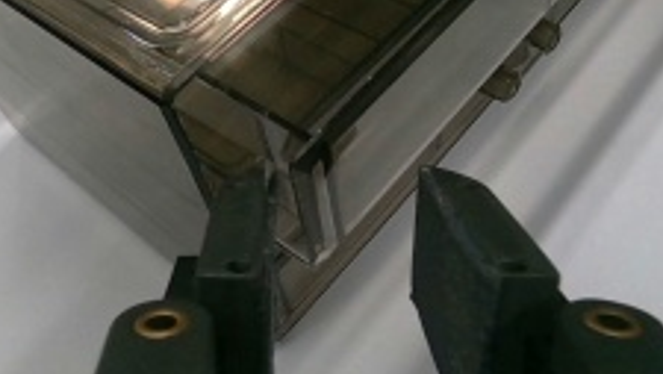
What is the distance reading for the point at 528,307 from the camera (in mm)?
76

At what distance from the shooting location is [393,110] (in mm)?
99

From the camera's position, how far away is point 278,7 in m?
0.108

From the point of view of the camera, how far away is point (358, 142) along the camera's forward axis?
93mm

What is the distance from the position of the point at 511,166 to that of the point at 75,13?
0.477ft

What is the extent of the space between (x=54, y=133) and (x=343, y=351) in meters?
0.102

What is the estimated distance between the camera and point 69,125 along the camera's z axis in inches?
6.11

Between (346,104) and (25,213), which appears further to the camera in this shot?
(25,213)

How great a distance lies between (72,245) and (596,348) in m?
0.176

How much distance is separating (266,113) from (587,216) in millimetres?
131

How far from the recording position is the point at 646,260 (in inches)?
7.41

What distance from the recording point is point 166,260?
0.198 metres

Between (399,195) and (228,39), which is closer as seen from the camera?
(228,39)

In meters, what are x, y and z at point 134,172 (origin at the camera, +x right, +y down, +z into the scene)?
(-0.043, -0.003, 0.136)

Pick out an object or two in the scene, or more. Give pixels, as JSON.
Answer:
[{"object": "box", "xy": [98, 110]}]

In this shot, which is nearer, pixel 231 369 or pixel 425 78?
pixel 231 369

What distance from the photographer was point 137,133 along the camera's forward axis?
4.06 inches

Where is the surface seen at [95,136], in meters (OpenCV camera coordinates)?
(-0.055, -0.012, 0.145)
